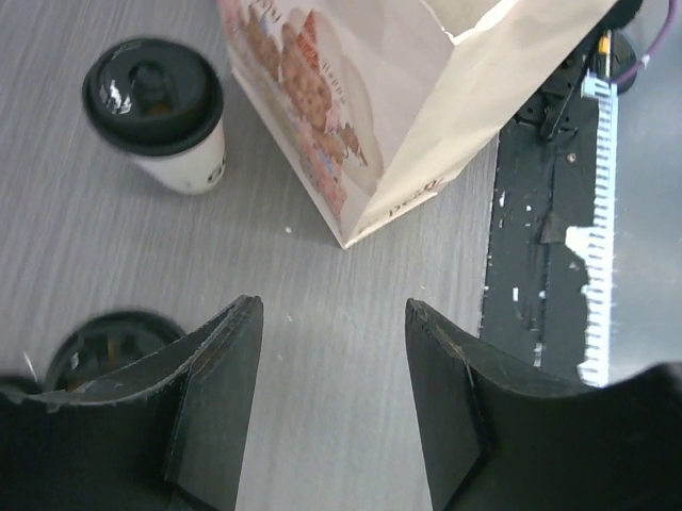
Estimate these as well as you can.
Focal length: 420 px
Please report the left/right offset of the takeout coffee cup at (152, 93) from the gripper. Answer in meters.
For the takeout coffee cup at (152, 93): 0.116 m to the left.

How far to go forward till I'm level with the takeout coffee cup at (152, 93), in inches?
Around 6.7 in to go.

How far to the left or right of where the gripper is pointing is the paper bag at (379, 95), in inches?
Something like 0.8 in to the right.

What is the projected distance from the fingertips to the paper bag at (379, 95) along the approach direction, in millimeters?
That'd be 95 mm.

